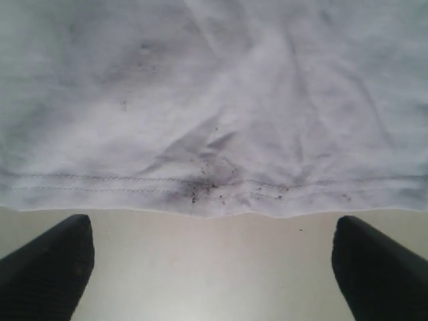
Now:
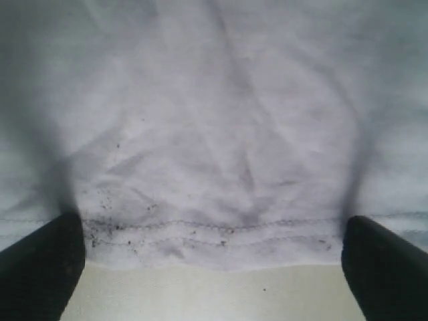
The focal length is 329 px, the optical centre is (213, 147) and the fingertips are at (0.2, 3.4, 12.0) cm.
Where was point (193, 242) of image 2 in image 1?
[258, 195]
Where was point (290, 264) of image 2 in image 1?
[322, 211]
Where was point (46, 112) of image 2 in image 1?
[172, 107]
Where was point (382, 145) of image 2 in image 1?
[390, 129]
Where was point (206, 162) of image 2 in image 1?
[273, 142]
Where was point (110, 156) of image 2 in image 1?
[210, 136]
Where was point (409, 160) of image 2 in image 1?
[409, 139]
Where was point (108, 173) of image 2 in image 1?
[208, 147]
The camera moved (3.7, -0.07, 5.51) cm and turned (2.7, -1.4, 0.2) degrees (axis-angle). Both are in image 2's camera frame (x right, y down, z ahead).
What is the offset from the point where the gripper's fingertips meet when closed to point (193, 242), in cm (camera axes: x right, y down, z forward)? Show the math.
In image 1: (258, 195)
Lens distortion: small
With the camera's turn undone = (258, 195) rotated by (-2.7, 1.4, -0.2) degrees = (267, 211)
Shift in x = 267 − 193 = 74 px
Pixels from centre = 267 − 213 = 54 px
Depth = (focal length × move right − pixels from centre × move ahead) ÷ shift = (329 × 3.7 − 54 × 5.51) ÷ 74 = (1217.3 − 297.54) ÷ 74 = 919.76 ÷ 74 = 12.4 cm
Right of the camera = (x − centre x) × depth ÷ focal length = (193 − 213) × 12.4 ÷ 329 = -0.8 cm
Down from the camera = (y − centre y) × depth ÷ focal length = (242 − 147) × 12.4 ÷ 329 = 3.6 cm
From the fingertips = (right, down, depth) − fingertips = (-0.8, 3.6, 12.4) − (0.2, 3.4, 12.0) = (-1.0, 0.2, 0.4) cm
Between the fingers? yes
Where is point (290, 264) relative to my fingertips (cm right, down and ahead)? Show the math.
In image 1: (322, 211)
Lens distortion: small
With the camera's turn undone = (322, 211) rotated by (-2.7, 1.4, -0.2) degrees = (332, 227)
Shift in x = 332 − 290 = 42 px
Pixels from centre = 332 − 213 = 119 px
Depth = (focal length × move right − pixels from centre × move ahead) ÷ shift = (329 × 3.7 − 119 × 5.51) ÷ 42 = (1217.3 − 655.69) ÷ 42 = 561.61 ÷ 42 = 13.4 cm
Right of the camera = (x − centre x) × depth ÷ focal length = (290 − 213) × 13.4 ÷ 329 = 3.1 cm
Down from the camera = (y − centre y) × depth ÷ focal length = (264 − 147) × 13.4 ÷ 329 = 4.8 cm
From the fingertips = (right, down, depth) − fingertips = (3.1, 4.8, 13.4) − (0.2, 3.4, 12.0) = (2.9, 1.4, 1.4) cm
Between the fingers? maybe
